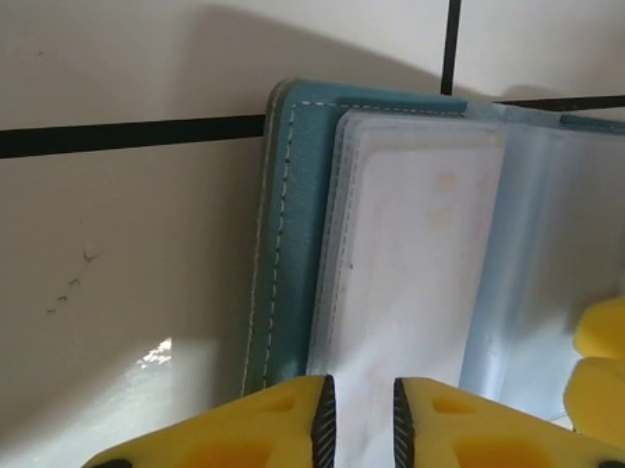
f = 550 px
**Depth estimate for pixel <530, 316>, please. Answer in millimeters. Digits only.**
153

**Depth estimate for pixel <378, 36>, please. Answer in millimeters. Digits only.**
109

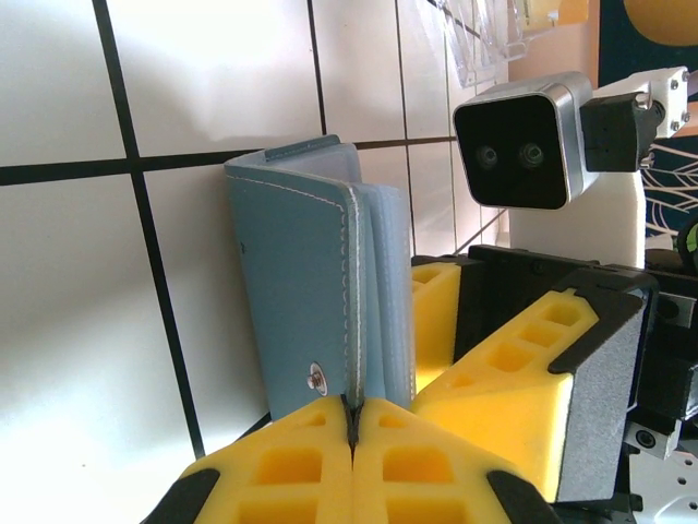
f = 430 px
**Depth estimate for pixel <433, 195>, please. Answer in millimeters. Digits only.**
333

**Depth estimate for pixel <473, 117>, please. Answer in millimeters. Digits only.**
159

